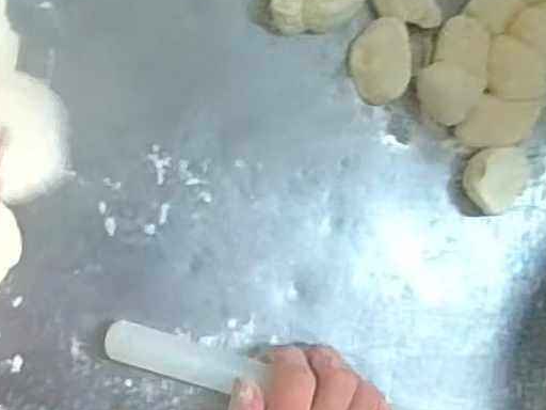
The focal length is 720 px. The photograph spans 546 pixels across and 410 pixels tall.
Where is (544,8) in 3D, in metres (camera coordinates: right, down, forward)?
(0.170, -0.126, 0.488)

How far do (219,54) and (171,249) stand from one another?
13.3 cm

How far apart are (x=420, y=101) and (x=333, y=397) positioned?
0.660 ft

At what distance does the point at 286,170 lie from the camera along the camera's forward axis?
1.610 feet

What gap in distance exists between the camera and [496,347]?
0.520 m

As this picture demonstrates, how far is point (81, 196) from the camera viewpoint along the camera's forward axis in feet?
1.525

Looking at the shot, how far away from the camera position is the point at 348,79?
49.0 centimetres

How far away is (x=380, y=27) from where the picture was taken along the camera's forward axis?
484mm

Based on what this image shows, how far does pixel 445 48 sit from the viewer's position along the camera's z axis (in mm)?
494

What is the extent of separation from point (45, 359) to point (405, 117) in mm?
289

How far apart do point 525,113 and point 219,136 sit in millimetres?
198

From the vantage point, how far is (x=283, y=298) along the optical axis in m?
0.492

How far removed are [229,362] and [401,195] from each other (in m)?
0.161

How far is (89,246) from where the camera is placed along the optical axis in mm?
468

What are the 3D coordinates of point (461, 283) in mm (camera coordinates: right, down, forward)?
(124, 52, 515)

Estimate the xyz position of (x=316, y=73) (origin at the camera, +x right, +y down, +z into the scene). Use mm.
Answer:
(28, -88, 488)

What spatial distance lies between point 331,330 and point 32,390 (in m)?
0.202

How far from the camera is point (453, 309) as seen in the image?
515 millimetres
